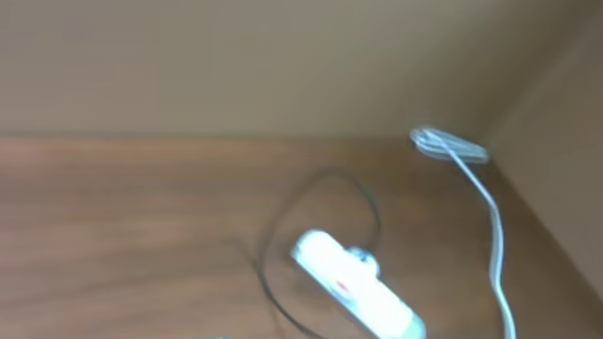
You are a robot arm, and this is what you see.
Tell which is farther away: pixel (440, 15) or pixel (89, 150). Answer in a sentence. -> That's pixel (440, 15).
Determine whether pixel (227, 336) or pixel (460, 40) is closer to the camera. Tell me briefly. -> Pixel (227, 336), it seems.
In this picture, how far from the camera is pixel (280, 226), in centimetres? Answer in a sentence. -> It's roughly 71.0 cm from the lens.
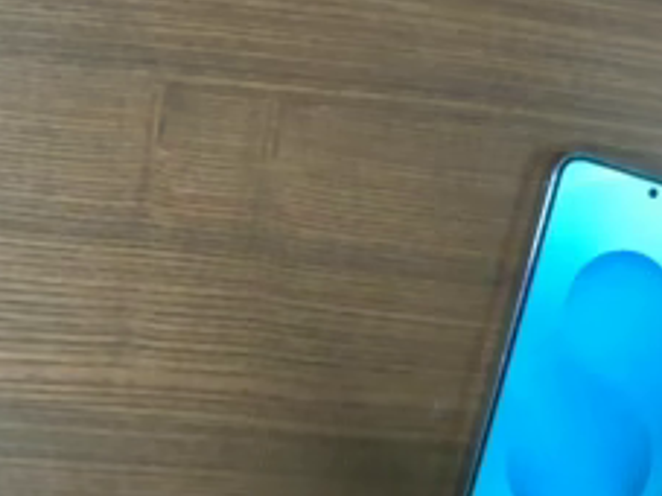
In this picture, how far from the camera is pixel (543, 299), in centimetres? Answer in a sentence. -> It's roughly 31.8 cm from the lens.
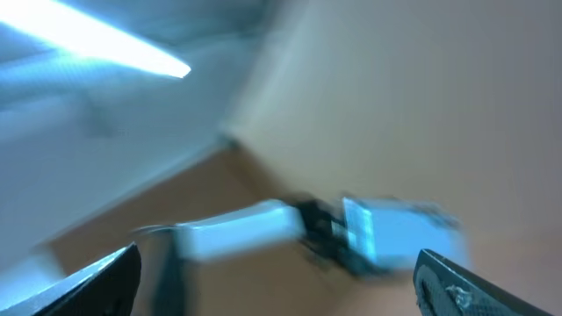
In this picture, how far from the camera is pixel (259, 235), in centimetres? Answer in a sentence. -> It's roughly 45.8 cm from the lens.
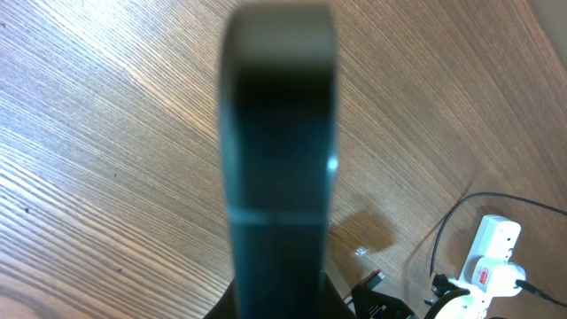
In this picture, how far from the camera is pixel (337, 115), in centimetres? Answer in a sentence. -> It's roughly 33.3 cm from the lens.
